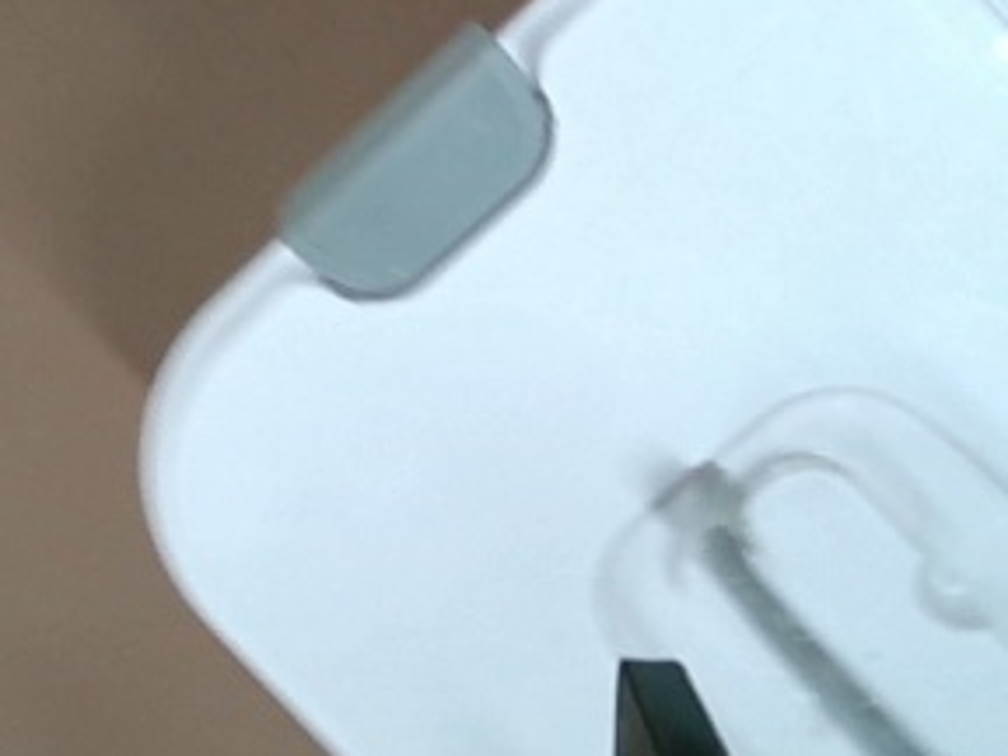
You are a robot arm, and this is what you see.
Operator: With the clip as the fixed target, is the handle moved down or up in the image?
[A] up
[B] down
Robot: A
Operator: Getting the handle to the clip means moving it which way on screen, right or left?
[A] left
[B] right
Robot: A
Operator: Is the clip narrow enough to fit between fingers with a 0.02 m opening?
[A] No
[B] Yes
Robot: A
